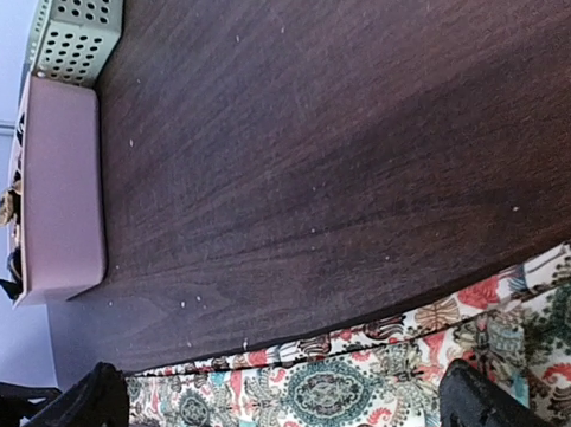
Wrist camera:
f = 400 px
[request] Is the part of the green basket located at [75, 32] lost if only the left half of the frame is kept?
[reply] no
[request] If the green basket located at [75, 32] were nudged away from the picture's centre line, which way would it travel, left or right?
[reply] left
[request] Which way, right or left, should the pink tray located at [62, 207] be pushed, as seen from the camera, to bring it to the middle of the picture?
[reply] right
